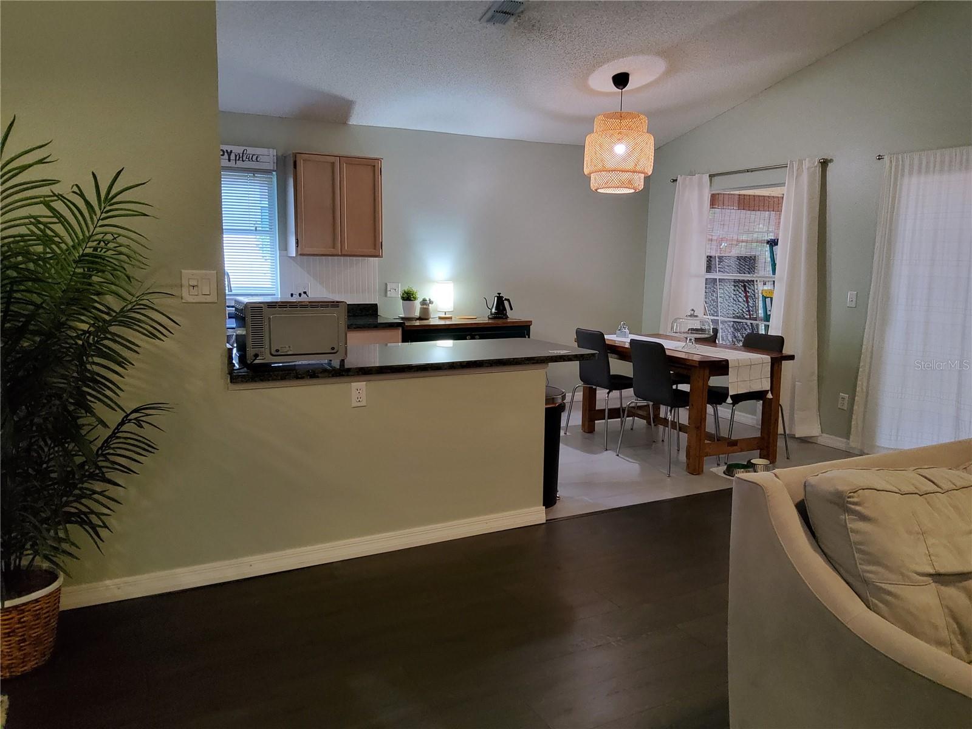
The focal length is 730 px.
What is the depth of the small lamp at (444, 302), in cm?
622.6
